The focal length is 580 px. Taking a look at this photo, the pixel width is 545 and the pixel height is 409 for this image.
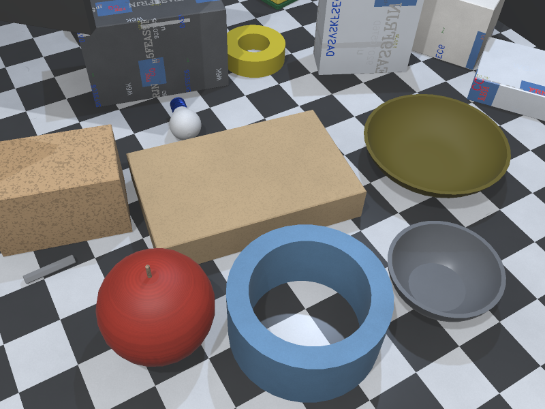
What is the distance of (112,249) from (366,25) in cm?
30.7

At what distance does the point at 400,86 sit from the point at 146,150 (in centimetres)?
26.2

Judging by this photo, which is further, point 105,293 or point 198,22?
point 198,22

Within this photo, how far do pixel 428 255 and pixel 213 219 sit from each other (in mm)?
161

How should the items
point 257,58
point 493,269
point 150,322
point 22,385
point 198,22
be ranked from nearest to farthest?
point 150,322, point 22,385, point 493,269, point 198,22, point 257,58

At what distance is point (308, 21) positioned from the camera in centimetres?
64.0

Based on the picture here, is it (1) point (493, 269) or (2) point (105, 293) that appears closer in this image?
(2) point (105, 293)

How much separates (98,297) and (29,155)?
0.128 metres

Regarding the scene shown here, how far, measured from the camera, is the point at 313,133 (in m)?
0.476

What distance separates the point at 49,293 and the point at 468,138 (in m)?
0.365

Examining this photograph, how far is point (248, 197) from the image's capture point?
1.405ft

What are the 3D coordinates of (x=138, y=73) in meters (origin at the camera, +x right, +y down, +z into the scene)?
(-0.120, -0.118, 0.521)

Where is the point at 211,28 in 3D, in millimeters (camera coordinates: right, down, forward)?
(-54, -155, 509)

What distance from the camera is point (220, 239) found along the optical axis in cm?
41.3

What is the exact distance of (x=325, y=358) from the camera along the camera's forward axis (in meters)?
0.328

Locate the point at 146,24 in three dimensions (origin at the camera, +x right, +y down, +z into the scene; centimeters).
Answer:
(-10.6, -15.1, 48.8)

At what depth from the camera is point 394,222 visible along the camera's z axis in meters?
0.457

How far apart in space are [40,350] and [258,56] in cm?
33.3

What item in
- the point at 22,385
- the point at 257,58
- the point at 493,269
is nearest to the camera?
the point at 22,385

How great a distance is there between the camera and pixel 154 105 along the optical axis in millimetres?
539

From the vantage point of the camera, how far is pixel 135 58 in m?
0.509

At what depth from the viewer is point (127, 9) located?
0.494 meters
